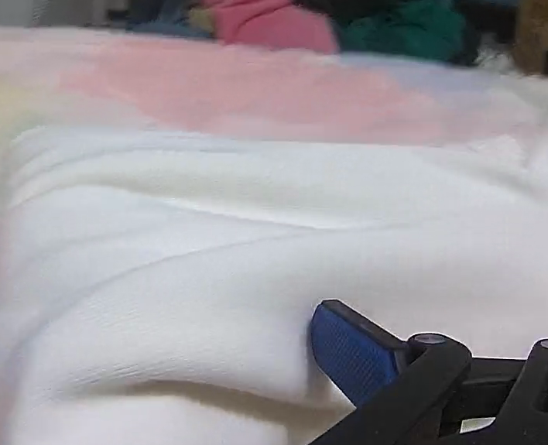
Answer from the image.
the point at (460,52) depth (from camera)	1.34 m.
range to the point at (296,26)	1.36 m.
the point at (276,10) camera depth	1.40 m.
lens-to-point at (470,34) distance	1.38 m.
